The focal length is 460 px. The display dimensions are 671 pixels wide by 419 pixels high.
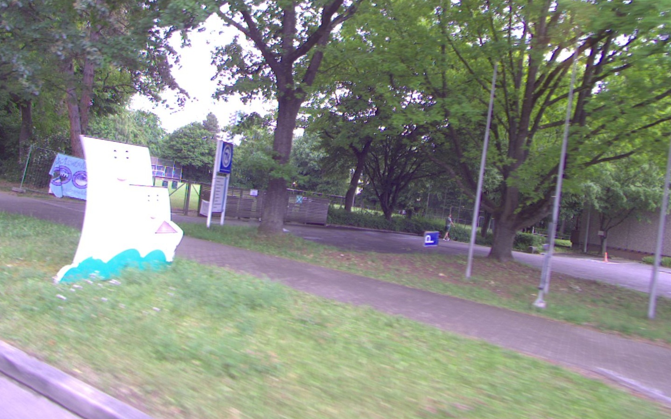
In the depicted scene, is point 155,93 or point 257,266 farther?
point 155,93

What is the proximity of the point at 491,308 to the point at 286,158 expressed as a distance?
813cm

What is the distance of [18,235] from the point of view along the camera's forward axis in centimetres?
809

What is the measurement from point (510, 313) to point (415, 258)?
6.18 metres

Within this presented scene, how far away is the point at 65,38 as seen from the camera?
8.01 meters

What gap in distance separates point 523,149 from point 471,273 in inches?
183

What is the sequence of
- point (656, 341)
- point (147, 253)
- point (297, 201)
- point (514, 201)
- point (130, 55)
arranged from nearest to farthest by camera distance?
point (147, 253), point (656, 341), point (130, 55), point (514, 201), point (297, 201)

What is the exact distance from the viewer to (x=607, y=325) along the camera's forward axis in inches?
348

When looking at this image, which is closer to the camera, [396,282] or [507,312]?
[507,312]

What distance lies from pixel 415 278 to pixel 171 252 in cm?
641

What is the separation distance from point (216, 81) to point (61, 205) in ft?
24.4

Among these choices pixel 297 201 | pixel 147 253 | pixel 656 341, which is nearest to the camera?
pixel 147 253

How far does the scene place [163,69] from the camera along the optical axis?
21878mm

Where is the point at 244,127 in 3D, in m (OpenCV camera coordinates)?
(-4.43, -3.87, 22.40)

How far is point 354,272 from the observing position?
11305mm

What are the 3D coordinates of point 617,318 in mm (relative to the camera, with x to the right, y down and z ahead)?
(6031, 2244, 9983)

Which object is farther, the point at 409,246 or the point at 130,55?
the point at 409,246

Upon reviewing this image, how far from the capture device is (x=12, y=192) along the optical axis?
63.1ft

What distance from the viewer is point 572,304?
1087 cm

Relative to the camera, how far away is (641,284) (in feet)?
58.7

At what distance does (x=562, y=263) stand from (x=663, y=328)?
14.2 metres

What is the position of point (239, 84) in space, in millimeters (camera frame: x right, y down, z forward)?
(-2875, -3599, 13702)

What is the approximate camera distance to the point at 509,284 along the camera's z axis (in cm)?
1259
